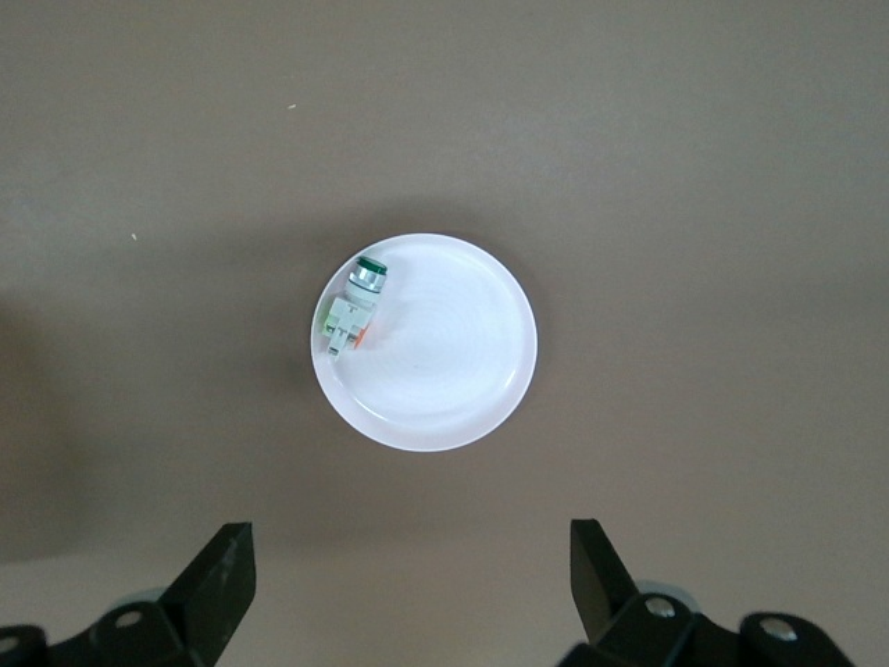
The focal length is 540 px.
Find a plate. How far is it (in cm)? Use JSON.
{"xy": [439, 371], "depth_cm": 45.9}
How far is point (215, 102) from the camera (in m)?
0.408
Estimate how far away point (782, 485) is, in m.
0.489
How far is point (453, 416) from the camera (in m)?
0.468
